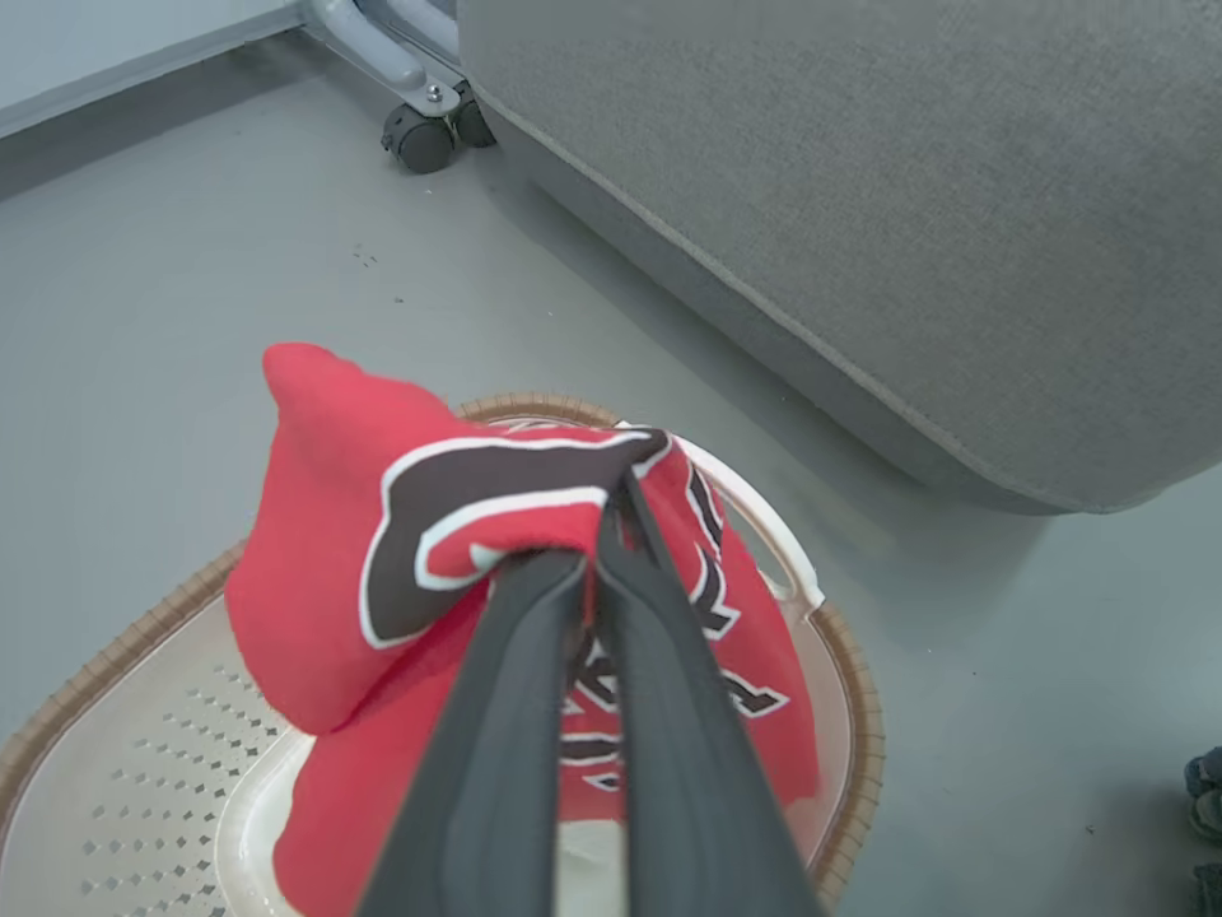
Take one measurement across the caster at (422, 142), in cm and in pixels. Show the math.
Actual size ≈ 6.2 cm
Opposite edges: (384, 128), (451, 154)
Size in the image = √((451 - 384)² + (154 - 128)²) = 72 px
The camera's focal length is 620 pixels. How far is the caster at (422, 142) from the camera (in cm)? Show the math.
Distance from the camera = focal length × actual size / size in the image = 620 × 6.2 / 72 = 53.4 cm
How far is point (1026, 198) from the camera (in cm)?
25.3
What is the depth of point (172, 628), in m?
0.23
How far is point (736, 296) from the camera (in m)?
0.41
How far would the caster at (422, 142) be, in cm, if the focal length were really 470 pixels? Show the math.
Distance from the camera = focal length × actual size / size in the image = 470 × 6.2 / 72 = 40.5 cm
